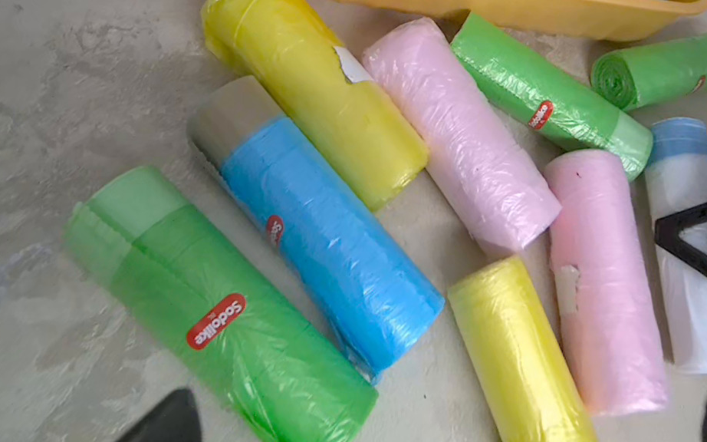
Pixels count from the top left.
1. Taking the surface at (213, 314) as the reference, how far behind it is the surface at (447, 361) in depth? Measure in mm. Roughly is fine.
52 mm
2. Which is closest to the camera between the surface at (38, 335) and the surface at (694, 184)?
The surface at (38, 335)
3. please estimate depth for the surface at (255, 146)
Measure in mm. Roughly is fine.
254 mm
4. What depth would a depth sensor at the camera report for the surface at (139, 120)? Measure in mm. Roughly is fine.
290 mm
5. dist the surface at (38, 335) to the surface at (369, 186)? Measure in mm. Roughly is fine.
151 mm
